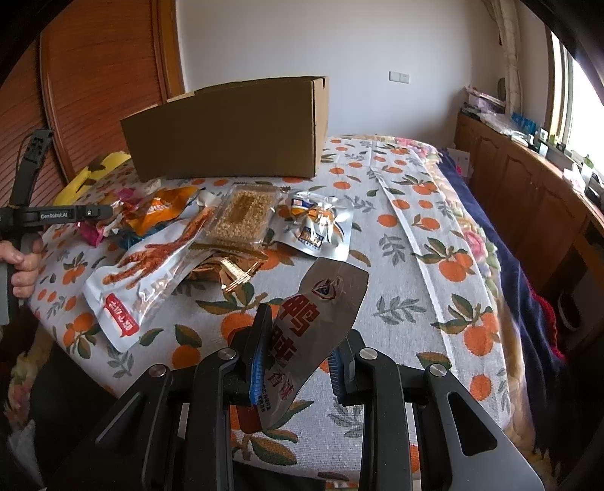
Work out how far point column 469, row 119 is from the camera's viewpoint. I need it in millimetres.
1247 millimetres.
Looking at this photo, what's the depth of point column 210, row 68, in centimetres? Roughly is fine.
Depth: 154 centimetres.
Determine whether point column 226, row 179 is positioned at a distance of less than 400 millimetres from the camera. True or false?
true
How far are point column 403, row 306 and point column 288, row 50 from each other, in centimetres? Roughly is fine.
209 centimetres
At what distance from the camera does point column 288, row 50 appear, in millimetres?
About 1383 millimetres from the camera.
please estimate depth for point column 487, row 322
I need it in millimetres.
Close to 123 millimetres.
